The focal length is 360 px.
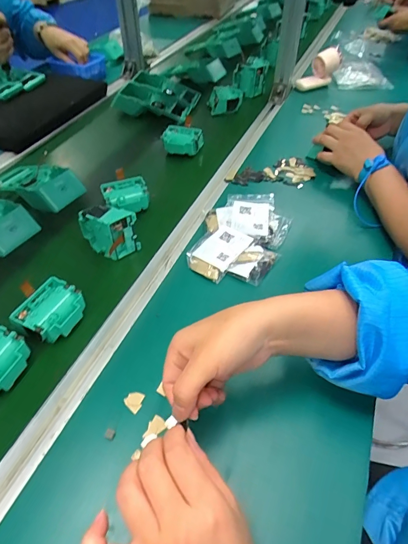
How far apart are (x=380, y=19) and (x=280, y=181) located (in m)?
0.912

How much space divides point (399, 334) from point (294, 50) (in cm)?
77.4

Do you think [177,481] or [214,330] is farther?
[214,330]

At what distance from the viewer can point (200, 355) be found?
0.301m

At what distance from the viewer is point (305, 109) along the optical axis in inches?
34.56

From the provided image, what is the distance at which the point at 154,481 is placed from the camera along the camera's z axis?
0.239 m

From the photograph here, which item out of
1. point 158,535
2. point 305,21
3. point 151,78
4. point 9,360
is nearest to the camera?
point 158,535

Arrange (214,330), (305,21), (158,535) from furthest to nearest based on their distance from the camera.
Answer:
(305,21) > (214,330) > (158,535)

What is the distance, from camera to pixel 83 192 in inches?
25.04

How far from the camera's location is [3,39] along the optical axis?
832 mm

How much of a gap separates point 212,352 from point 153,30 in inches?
60.55

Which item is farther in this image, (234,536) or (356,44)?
(356,44)

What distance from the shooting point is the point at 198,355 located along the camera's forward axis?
302 mm

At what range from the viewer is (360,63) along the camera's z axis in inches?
38.25

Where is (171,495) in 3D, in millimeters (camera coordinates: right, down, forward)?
(-21, 148, 236)

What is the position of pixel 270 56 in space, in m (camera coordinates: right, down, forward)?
(0.189, -0.610, 1.012)

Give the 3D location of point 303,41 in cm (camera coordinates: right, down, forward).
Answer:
(32.1, -74.4, 115.3)

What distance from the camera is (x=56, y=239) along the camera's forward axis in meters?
0.595

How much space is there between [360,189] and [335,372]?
1.317 feet

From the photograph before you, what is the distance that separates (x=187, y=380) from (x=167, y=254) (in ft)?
0.919

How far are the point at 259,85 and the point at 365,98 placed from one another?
0.327 m

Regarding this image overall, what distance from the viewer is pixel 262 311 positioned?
317mm

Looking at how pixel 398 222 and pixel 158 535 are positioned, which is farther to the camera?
pixel 398 222
